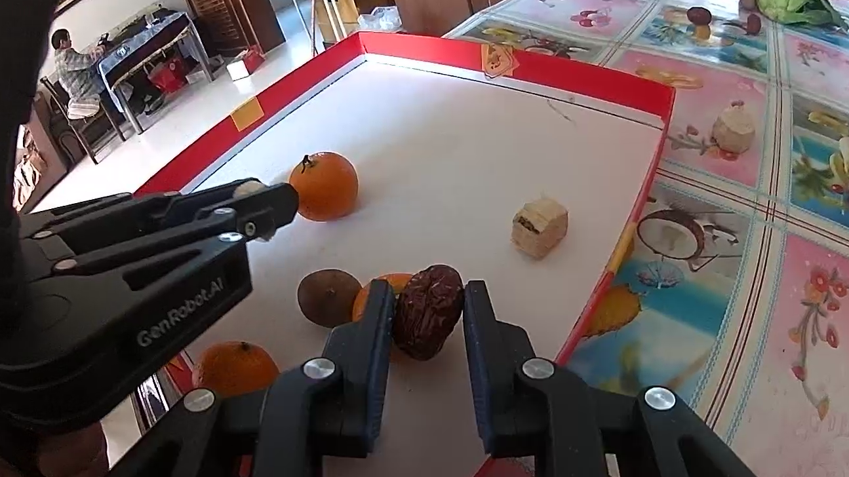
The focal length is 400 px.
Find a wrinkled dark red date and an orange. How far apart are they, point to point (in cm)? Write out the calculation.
Wrinkled dark red date: pixel (429, 306), depth ≈ 11.5 cm
Orange: pixel (324, 179), depth ≈ 18.1 cm
Difference in the image plane ≈ 6.1 cm
Depth difference = 18.1 - 11.5 = 6.6 cm
Straight-line distance = √(difference in the image plane² + depth difference²) = √(6.1² + 6.6²) = 9.0 cm
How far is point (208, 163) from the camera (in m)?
0.256
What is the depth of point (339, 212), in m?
0.189
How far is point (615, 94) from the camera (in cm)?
21.6
